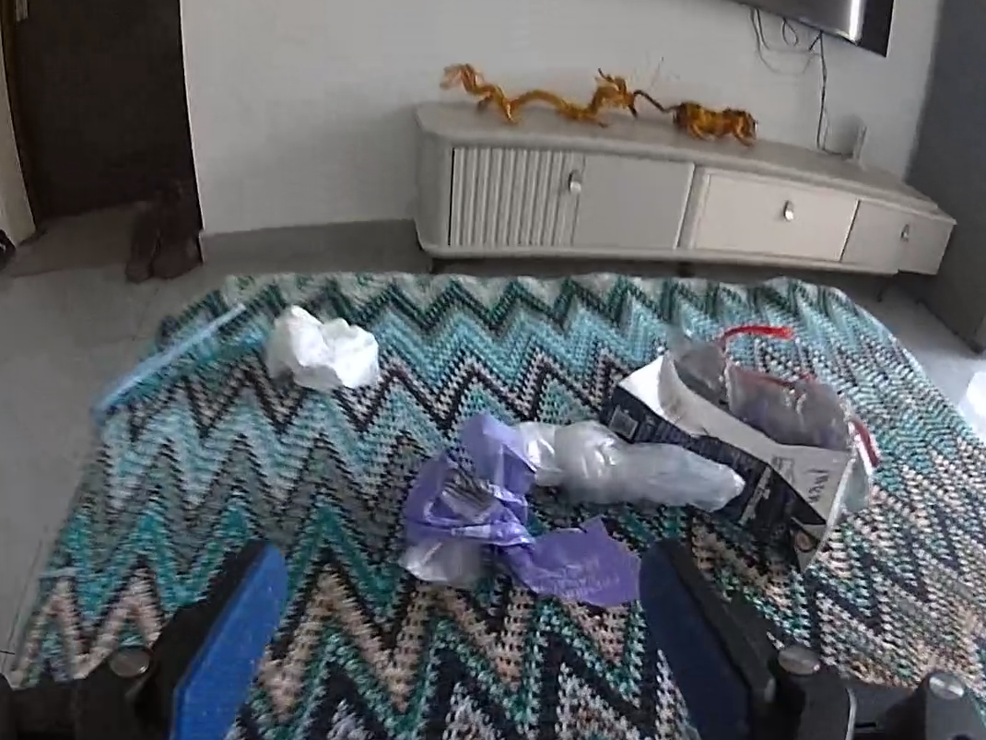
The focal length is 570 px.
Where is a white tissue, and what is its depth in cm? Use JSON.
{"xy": [325, 350], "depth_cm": 29.6}
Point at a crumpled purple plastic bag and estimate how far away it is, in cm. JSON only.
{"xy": [473, 511], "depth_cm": 20.9}
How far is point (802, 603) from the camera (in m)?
0.211
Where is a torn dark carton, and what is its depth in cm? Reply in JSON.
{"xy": [768, 484], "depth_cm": 23.4}
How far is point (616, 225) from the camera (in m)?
1.266
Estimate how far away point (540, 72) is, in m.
1.234
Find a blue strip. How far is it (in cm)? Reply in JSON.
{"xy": [144, 371], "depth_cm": 29.8}
